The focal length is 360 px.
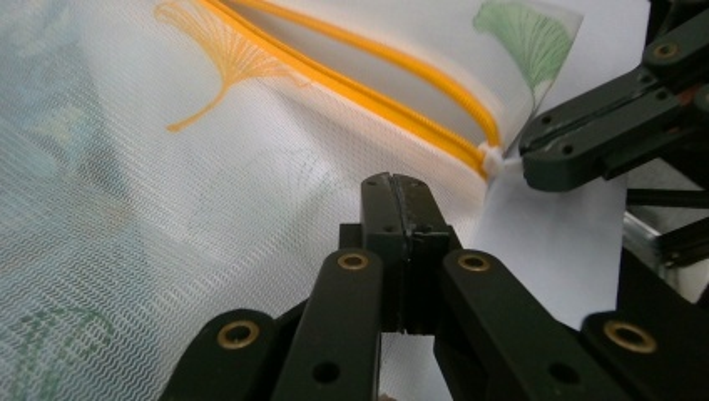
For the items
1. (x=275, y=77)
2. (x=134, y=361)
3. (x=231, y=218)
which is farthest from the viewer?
(x=275, y=77)

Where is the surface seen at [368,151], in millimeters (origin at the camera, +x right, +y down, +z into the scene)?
(5, -16, 121)

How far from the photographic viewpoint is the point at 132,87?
0.10 m

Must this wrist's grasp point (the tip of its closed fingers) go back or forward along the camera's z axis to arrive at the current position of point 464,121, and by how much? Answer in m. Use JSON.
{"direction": "forward", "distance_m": 0.029}

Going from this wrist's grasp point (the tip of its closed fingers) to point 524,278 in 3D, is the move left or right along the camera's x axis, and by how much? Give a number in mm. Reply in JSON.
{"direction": "right", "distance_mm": 45}

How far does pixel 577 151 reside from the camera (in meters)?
0.10

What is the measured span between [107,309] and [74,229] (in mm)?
21

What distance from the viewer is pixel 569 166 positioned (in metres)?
0.11

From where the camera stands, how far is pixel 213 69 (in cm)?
11.7

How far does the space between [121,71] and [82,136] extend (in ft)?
0.08

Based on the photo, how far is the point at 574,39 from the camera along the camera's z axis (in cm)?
20.0

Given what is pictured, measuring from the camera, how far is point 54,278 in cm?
7.8

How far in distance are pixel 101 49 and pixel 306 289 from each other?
0.309 ft

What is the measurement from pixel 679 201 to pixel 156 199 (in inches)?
47.79

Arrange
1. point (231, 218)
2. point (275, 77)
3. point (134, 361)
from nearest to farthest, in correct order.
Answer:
point (134, 361), point (231, 218), point (275, 77)

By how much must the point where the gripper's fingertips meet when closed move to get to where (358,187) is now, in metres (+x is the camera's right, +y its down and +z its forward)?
(-0.009, -0.010, 0.001)

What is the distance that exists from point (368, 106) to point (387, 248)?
0.225 feet

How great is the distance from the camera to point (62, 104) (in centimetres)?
9.5

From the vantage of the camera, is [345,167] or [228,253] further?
[345,167]

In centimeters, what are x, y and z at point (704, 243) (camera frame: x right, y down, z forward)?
(93.8, 11.6, 95.9)

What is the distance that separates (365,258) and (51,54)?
10.6cm

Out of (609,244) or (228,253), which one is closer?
(228,253)

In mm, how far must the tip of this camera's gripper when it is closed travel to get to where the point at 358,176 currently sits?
17

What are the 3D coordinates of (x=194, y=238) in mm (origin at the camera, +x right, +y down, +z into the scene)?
(-40, 10, 92)

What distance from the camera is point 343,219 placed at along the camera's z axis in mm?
107

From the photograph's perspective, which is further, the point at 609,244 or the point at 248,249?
the point at 609,244

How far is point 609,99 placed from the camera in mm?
116
